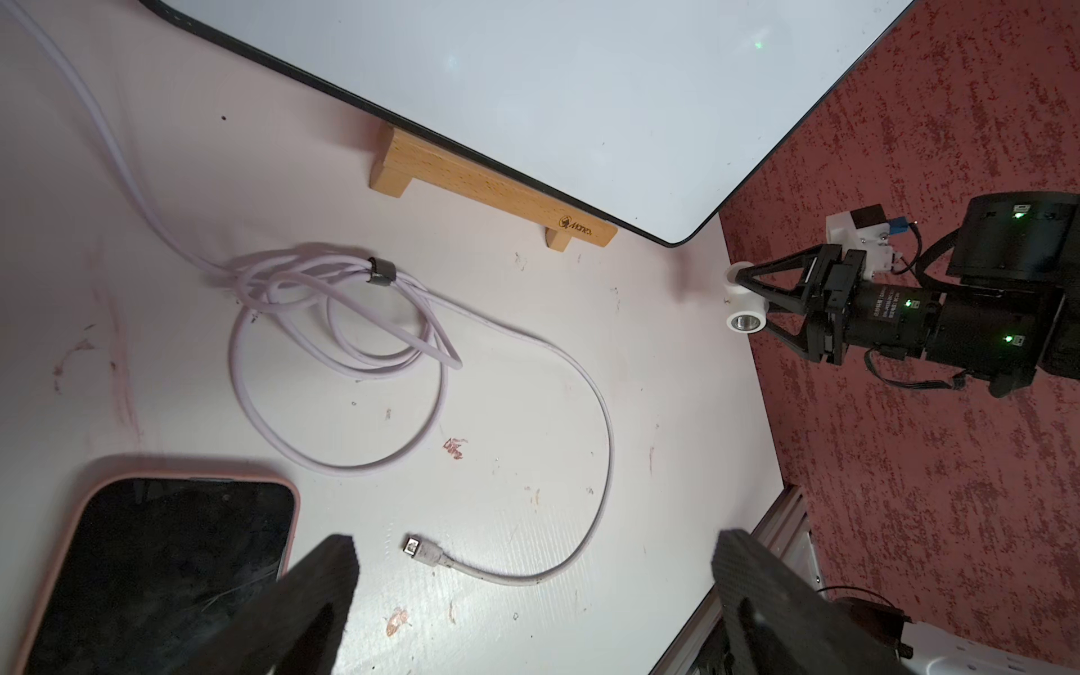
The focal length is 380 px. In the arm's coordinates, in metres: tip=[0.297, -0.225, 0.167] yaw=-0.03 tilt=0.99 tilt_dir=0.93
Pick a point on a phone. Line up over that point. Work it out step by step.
Phone: pixel (178, 544)
Going straight down, the gripper lands at: (348, 497)
Error right in the picture ≈ -0.068 m
Error up in the picture ≈ -0.011 m
Picture right, in the arm's axes = (cos(yaw), sin(yaw)) = (cos(-0.03), sin(-0.03)) = (1.000, -0.030)
Picture up, in the arm's axes = (-sin(yaw), cos(yaw)) = (0.030, 1.000)
Move = error right · picture right + error up · picture up = -0.068 · (1.000, -0.030) + (-0.011) · (0.030, 1.000) = (-0.068, -0.009) m
Goal = tip + move = (0.297, -0.225) + (-0.068, -0.009) = (0.229, -0.234) m
Distance to move = √((-0.068)² + (-0.009)²) = 0.069 m
Lined up already (within 0.02 m)? 0.069 ≥ 0.02, so no
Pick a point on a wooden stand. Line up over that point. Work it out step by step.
Wooden stand: pixel (406, 158)
Going straight down, the gripper lands at: (348, 497)
Error right in the picture ≈ -0.007 m, ignoring height (the point only appears right of the landing spot because of the viewpoint)
Error up in the picture ≈ 0.171 m
Picture right, in the arm's axes = (cos(yaw), sin(yaw)) = (cos(-0.03), sin(-0.03)) = (1.000, -0.030)
Picture up, in the arm's axes = (-sin(yaw), cos(yaw)) = (0.030, 1.000)
Move = error right · picture right + error up · picture up = -0.007 · (1.000, -0.030) + 0.171 · (0.030, 1.000) = (-0.002, 0.171) m
Goal = tip + move = (0.297, -0.225) + (-0.002, 0.171) = (0.295, -0.054) m
Distance to move = √((-0.002)² + 0.171²) = 0.171 m
Lined up already (within 0.02 m)? 0.171 ≥ 0.02, so no
